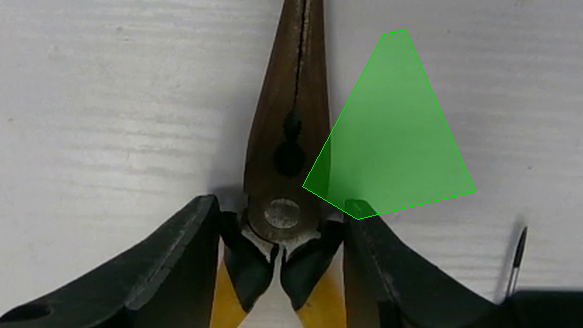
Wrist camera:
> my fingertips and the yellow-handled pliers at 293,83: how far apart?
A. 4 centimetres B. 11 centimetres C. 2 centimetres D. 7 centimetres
A
